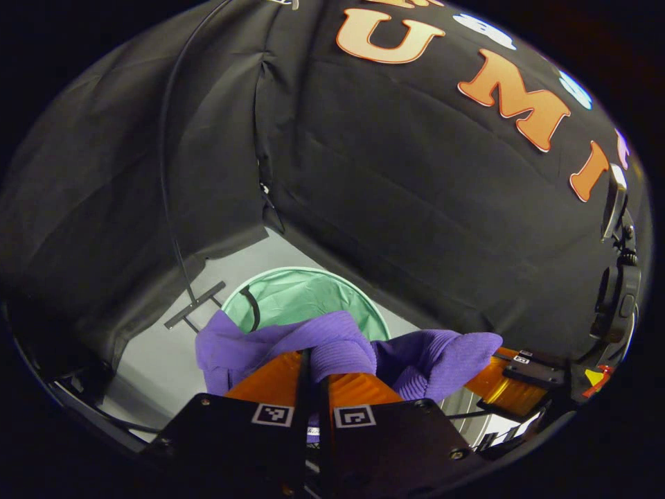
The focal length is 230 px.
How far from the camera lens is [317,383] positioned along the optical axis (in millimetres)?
99

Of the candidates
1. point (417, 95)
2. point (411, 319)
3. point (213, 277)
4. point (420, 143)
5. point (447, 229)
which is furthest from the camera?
point (411, 319)

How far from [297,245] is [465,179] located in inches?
33.00

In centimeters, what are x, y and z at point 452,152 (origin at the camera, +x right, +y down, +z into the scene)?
(35.4, -32.1, 51.9)

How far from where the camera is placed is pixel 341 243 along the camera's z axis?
3.299ft

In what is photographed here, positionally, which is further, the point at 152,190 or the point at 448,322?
the point at 448,322

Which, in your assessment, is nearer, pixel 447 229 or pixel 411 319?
pixel 447 229

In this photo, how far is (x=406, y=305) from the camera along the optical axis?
42.95 inches

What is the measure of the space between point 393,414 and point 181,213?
86.9 centimetres

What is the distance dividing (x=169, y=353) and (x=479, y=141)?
1369 millimetres

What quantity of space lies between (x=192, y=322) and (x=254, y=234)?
55.1 centimetres

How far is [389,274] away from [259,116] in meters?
0.946

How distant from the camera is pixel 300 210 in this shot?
98.1 cm

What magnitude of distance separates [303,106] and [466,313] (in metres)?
1.260

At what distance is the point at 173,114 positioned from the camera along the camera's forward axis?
39.0 centimetres

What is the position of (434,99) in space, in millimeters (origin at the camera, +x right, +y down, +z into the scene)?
(290, -470, 426)

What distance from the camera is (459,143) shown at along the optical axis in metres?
0.488

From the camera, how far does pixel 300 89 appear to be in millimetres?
569

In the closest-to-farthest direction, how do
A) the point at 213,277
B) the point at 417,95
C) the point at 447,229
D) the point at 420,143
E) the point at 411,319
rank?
the point at 417,95 → the point at 420,143 → the point at 447,229 → the point at 213,277 → the point at 411,319

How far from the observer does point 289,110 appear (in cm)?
65.0

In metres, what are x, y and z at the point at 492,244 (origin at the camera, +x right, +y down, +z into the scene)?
(0.583, -0.024, 0.651)

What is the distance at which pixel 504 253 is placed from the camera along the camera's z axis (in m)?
0.647

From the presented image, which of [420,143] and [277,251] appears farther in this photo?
[277,251]
